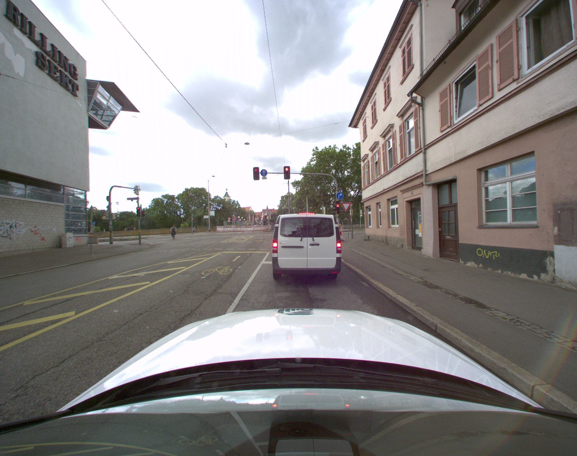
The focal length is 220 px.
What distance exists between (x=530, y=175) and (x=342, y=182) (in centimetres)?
3952

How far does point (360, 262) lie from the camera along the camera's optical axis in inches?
324

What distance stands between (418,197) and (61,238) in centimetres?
2450

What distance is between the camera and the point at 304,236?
219 inches

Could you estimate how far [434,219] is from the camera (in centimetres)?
900

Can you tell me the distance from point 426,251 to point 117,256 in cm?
1628

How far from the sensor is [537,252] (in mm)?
5186

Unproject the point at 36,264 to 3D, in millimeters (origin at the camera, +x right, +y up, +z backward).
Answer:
(-11974, -1753, -10090)

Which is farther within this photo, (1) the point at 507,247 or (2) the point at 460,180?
(2) the point at 460,180

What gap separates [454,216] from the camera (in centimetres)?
812

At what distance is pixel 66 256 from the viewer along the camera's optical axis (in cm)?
1221

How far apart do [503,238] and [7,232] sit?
935 inches

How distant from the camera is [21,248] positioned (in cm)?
1357

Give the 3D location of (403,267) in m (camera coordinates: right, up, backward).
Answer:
(3.81, -1.38, -7.38)

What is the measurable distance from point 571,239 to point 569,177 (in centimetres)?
130

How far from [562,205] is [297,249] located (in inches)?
233

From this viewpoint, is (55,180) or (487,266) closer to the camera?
(487,266)

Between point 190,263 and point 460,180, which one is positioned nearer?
point 460,180

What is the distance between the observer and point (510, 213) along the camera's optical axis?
6016 mm

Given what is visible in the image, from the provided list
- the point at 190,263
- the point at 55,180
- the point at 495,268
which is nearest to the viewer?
the point at 495,268

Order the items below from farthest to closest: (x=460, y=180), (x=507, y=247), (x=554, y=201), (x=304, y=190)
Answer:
(x=304, y=190), (x=460, y=180), (x=507, y=247), (x=554, y=201)

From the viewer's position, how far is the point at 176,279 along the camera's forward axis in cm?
626

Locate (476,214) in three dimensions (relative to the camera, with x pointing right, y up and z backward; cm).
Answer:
(588, 37, -689)
